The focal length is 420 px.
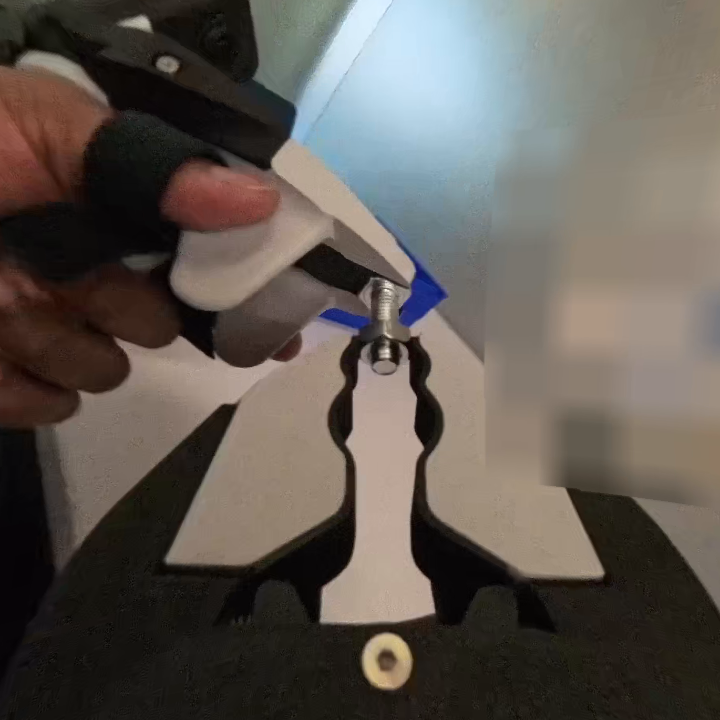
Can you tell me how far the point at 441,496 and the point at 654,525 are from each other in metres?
0.034

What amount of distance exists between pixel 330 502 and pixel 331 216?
3.56 inches

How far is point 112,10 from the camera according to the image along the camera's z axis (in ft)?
0.541

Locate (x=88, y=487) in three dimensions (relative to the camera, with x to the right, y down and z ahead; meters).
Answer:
(-0.123, 0.058, 0.201)

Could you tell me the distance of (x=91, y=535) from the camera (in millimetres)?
68

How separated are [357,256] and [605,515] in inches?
4.12

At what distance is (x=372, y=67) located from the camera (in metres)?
1.205

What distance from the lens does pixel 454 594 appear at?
0.072 m

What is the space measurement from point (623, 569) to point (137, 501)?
77mm

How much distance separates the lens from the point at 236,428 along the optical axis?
0.087 meters

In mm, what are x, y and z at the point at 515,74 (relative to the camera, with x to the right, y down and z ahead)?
(345, -624, 913)

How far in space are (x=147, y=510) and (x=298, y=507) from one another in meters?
0.025

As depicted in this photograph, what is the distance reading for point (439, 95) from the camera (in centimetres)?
104.1

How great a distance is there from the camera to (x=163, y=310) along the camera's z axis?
156mm

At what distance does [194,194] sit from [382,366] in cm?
7.3

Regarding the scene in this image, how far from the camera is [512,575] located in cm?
6.0

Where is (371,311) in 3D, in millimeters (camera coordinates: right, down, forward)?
(5, -17, 145)

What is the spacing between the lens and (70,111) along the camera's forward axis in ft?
0.389
